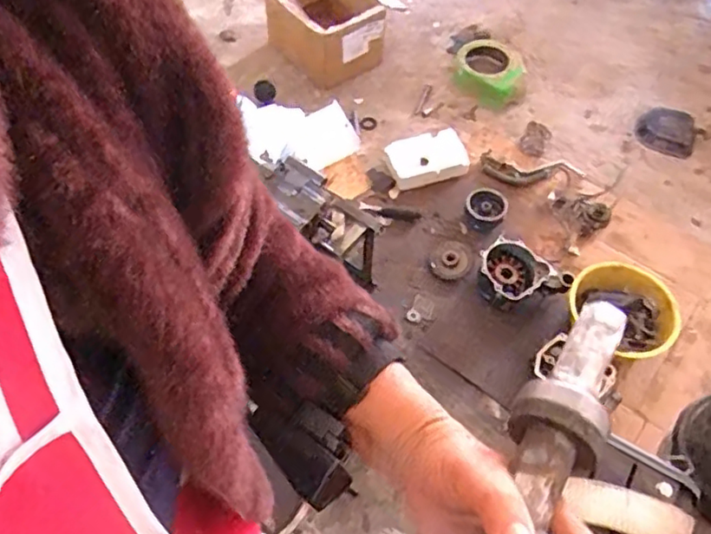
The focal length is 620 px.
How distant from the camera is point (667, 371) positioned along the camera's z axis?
1.535 meters

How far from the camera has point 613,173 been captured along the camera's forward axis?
6.141 ft

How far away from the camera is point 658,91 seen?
2.102 metres

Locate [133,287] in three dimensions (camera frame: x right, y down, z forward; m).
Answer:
(-0.071, 0.007, 0.198)

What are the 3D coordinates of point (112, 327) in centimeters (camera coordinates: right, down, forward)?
(-8.3, 2.1, 21.0)

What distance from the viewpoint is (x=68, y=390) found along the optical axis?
0.641 feet

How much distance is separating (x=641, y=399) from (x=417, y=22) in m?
1.567

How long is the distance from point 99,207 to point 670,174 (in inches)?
82.44

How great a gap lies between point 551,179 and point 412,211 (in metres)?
0.443

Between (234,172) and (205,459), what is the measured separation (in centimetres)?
11.7

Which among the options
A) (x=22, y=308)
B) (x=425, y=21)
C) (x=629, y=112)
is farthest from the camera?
(x=425, y=21)

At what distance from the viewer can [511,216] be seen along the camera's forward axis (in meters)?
1.870

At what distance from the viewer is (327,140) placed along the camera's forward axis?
173.3 centimetres

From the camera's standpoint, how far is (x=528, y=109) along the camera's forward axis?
6.799 ft

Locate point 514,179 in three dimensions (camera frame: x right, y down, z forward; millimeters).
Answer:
(482, -266, 1868)

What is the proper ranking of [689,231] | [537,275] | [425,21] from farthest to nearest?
[425,21] → [689,231] → [537,275]

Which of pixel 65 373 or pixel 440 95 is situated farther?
pixel 440 95

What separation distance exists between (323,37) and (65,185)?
79.69 inches

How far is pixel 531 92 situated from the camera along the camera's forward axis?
2.117 metres

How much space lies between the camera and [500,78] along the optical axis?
211.7 cm

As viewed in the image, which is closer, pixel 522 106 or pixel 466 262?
pixel 466 262

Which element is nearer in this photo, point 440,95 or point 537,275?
point 537,275

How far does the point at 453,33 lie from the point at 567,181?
770 mm
